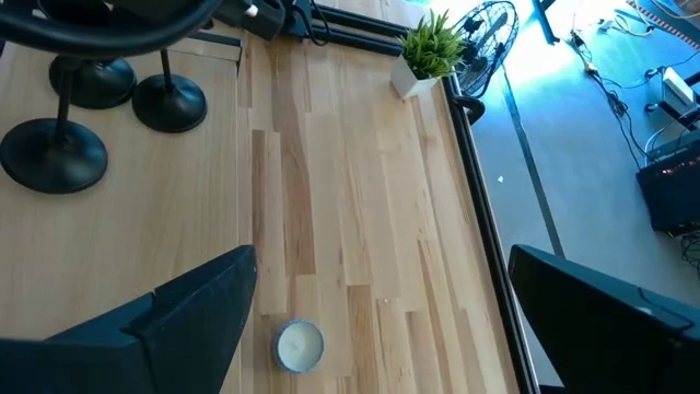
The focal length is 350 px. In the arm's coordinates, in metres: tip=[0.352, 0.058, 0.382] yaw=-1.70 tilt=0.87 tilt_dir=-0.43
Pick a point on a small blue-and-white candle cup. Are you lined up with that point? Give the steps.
Small blue-and-white candle cup: pixel (298, 346)
Going straight down, the gripper lands at: (261, 342)
Offset right in the picture ≈ 0.043 m
Offset up in the picture ≈ -0.005 m
Picture right, in the arm's axes = (cos(yaw), sin(yaw)) = (cos(-1.70), sin(-1.70)) = (-0.129, -0.992)
Picture up, in the arm's axes = (-sin(yaw), cos(yaw)) = (0.992, -0.129)
Move = offset right × picture right + offset up × picture up = 0.043 × (-0.129, -0.992) + (-0.005) × (0.992, -0.129) = (-0.011, -0.042) m
Goal = tip + move = (0.352, 0.058) + (-0.011, -0.042) = (0.341, 0.016) m
Distance to move = √((-0.011)² + (-0.042)²) = 0.043 m
Lined up (within 0.02 m)? 0.043 ≥ 0.02, so no
